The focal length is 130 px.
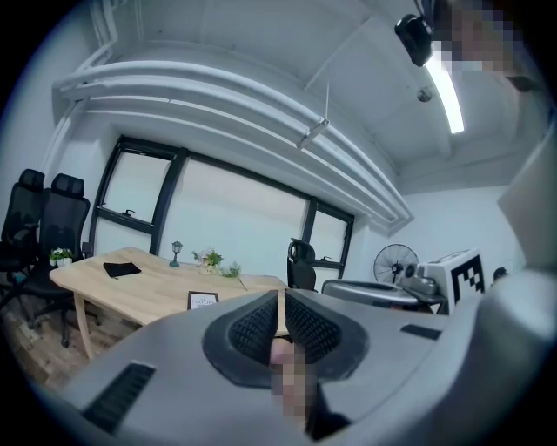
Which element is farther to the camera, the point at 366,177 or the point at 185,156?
the point at 366,177

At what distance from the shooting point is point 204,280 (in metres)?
0.728

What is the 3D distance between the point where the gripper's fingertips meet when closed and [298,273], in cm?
93.4

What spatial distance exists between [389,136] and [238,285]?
10.068 feet

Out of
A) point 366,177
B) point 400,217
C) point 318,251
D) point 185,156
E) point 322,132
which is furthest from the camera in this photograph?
point 400,217

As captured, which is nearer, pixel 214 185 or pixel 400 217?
pixel 214 185

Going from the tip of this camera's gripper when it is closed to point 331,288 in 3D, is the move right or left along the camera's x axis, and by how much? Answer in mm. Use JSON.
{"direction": "right", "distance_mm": 46}

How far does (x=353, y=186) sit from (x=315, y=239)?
0.890 meters

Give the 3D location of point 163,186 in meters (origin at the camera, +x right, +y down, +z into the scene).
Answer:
(-1.165, -0.363, 1.003)

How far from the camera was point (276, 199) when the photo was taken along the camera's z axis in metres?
1.591

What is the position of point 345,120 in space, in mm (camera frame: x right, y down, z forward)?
(994, -1613, 1613)

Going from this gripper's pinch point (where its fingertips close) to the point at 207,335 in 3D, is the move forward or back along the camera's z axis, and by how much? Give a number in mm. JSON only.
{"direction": "back", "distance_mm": 66}

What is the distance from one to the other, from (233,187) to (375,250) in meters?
2.470

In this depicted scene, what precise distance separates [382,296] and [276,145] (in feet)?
4.576

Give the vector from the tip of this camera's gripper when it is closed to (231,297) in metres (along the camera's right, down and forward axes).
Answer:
(-0.284, 0.359, 0.537)

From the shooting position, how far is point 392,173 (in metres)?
2.222

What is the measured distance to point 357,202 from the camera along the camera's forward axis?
1.740 meters

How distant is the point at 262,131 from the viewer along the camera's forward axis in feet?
3.393

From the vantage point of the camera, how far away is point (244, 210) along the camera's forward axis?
1434 millimetres

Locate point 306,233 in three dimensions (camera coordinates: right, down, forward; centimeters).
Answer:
(33.0, 12.3, 167.9)

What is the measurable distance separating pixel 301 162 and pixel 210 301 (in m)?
1.452

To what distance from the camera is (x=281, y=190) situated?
5.270 ft

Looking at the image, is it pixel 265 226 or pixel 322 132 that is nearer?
pixel 322 132

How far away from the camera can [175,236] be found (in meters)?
1.127

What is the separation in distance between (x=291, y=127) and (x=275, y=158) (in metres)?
0.366

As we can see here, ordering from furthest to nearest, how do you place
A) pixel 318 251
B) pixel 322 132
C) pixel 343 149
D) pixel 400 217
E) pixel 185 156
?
1. pixel 400 217
2. pixel 318 251
3. pixel 185 156
4. pixel 343 149
5. pixel 322 132

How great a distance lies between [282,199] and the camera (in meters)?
1.625
